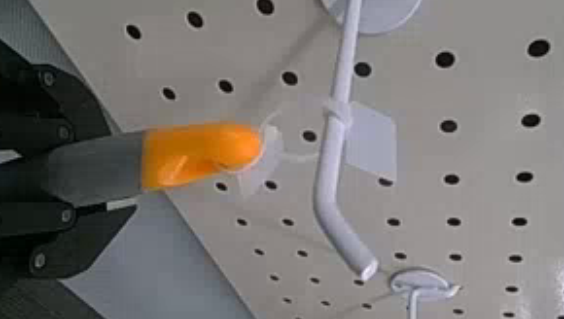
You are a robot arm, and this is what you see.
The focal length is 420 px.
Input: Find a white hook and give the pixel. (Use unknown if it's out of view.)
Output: <331, 160>
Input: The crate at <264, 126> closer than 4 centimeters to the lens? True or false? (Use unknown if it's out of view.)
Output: unknown
